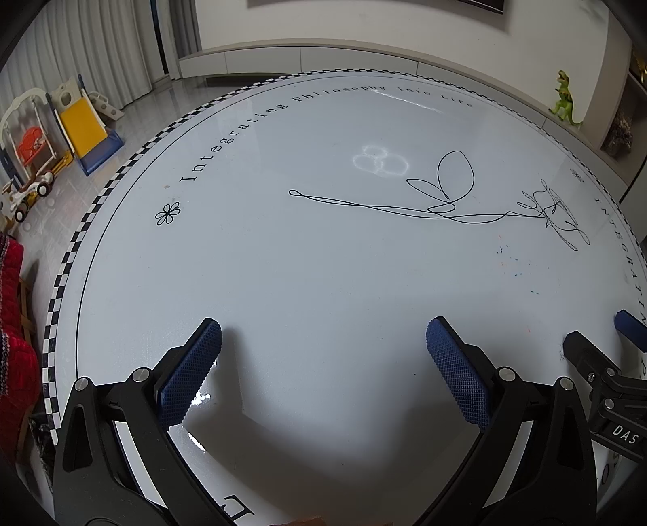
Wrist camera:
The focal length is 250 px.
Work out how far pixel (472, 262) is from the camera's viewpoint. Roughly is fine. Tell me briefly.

About 14 centimeters.

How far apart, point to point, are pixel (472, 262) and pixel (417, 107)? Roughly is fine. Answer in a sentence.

It's about 24 centimeters.

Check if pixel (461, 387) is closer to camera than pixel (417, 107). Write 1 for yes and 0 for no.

1

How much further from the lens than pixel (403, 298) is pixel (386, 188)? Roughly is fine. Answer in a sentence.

The gap is 5 centimeters.

